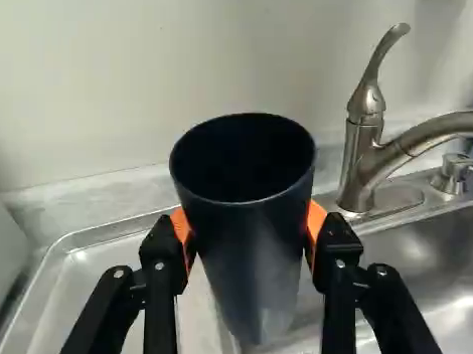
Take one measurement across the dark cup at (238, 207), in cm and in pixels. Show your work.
Real size ≈ 15.4 cm
Opposite edges: (228, 326), (246, 113)
Apparent size = √((246 - 228)² + (326 - 113)²) = 214 px
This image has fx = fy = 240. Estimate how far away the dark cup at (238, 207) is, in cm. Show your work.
Depth = focal length · real size / apparent size = 240 · 15.4 / 214 = 17.3 cm
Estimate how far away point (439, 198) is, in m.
0.411
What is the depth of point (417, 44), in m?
0.412
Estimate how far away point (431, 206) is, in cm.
39.8
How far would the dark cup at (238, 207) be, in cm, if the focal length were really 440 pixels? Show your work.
Depth = focal length · real size / apparent size = 440 · 15.4 / 214 = 31.7 cm
